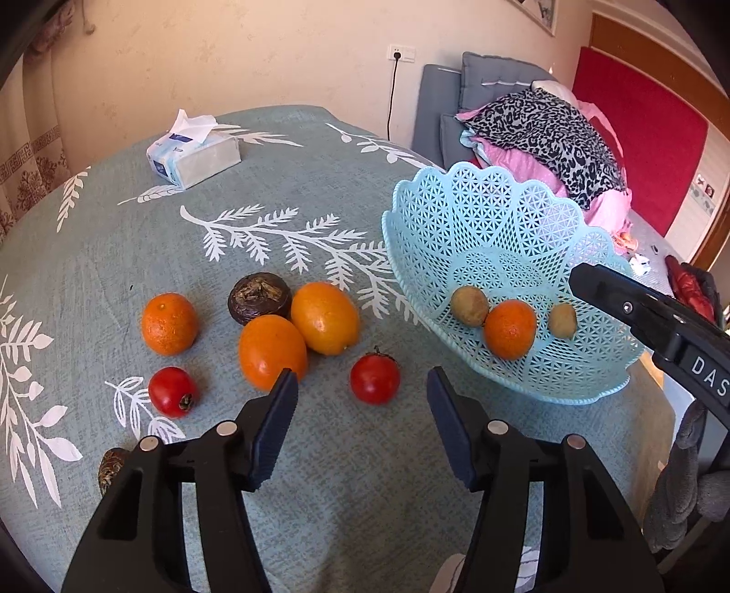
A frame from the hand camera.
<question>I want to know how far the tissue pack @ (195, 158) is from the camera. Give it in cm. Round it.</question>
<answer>25 cm</answer>
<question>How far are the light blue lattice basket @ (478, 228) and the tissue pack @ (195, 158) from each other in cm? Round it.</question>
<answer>32 cm</answer>
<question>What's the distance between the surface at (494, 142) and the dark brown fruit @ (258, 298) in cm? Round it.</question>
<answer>140 cm</answer>
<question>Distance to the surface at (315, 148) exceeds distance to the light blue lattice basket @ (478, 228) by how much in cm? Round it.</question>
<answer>11 cm</answer>
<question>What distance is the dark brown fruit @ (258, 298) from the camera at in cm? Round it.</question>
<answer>16 cm</answer>
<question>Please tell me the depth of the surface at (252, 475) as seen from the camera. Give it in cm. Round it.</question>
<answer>6 cm</answer>
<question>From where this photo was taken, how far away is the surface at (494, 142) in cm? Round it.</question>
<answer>110 cm</answer>
